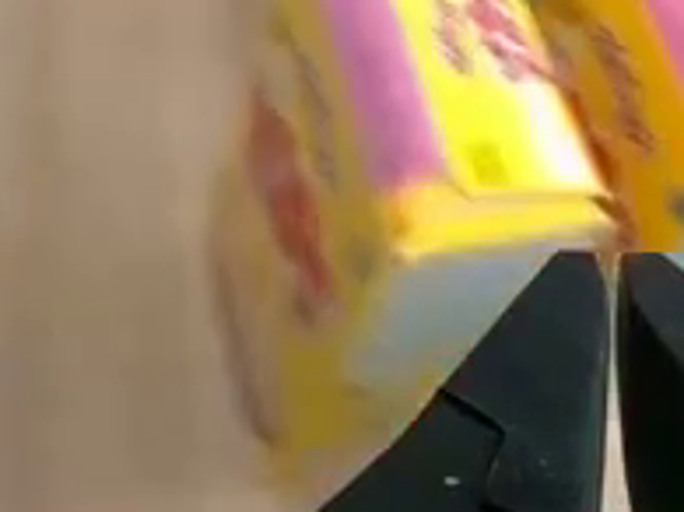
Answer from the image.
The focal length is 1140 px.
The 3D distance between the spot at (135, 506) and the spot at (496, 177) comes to 13.3 cm.
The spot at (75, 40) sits 33.2 cm from the camera.
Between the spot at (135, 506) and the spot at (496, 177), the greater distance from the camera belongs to the spot at (135, 506).
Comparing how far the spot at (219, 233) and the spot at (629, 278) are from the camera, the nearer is the spot at (629, 278).
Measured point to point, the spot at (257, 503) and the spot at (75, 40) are 14.0 cm apart.
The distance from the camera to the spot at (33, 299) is 29.2 cm.
